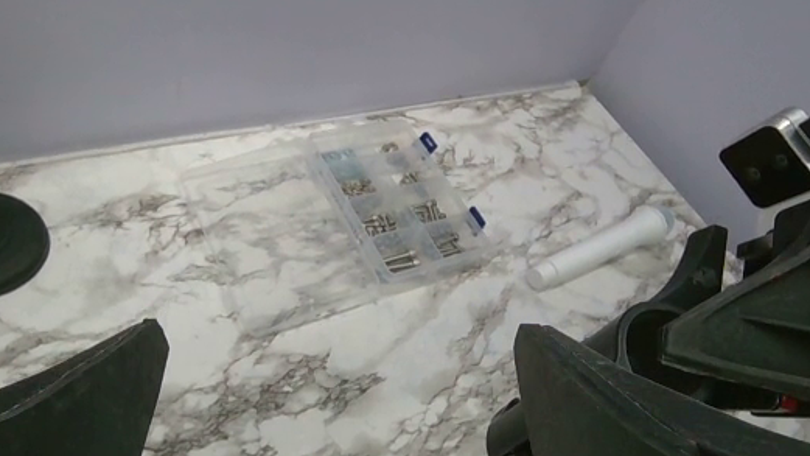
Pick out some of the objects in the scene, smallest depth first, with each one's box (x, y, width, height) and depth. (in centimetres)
- clear plastic organizer box: [182, 121, 311, 215]; 63.5 cm
- white cylindrical tube: [527, 205, 148, 86]; 73.5 cm

